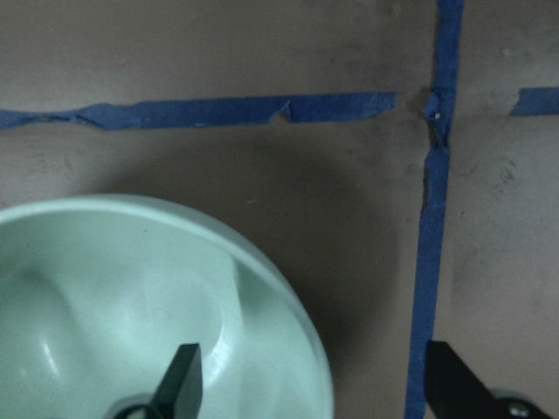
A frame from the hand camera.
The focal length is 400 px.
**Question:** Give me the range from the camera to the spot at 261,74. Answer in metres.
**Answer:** 0.145 metres

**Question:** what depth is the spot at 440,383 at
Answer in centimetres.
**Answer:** 13.3 centimetres

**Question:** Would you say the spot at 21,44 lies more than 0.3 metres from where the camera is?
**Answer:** no

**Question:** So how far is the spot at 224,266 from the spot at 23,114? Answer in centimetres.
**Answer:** 9.3 centimetres

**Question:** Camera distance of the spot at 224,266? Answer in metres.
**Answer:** 0.158 metres

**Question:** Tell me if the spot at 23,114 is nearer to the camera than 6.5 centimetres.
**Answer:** no

